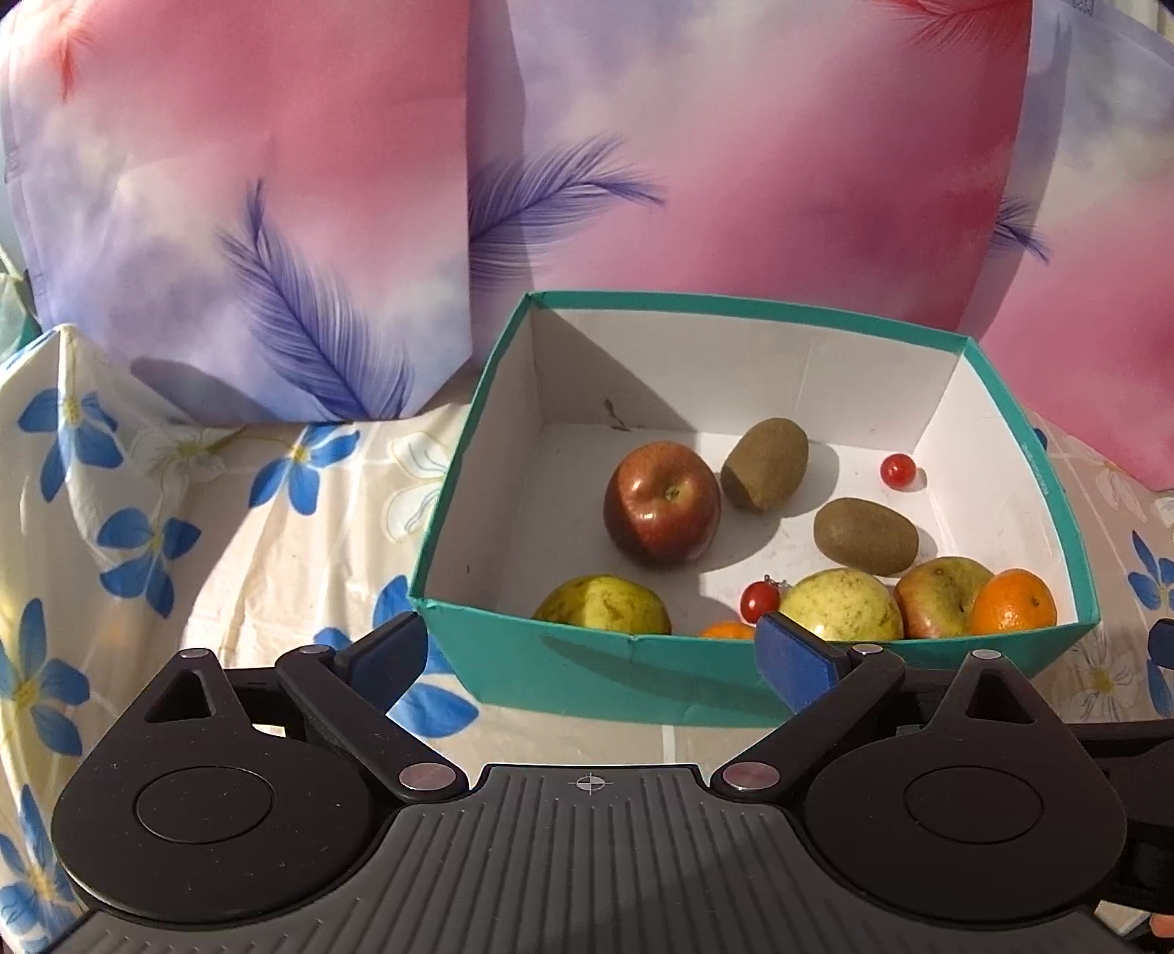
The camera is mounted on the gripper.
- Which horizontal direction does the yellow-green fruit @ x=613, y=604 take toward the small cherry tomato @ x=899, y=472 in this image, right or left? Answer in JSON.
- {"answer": "right"}
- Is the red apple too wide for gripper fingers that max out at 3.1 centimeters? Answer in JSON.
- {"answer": true}
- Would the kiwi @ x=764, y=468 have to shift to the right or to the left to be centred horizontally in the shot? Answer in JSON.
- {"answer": "left"}
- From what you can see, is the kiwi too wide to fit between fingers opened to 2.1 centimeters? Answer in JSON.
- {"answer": true}
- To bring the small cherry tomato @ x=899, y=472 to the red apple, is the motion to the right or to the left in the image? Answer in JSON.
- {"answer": "left"}
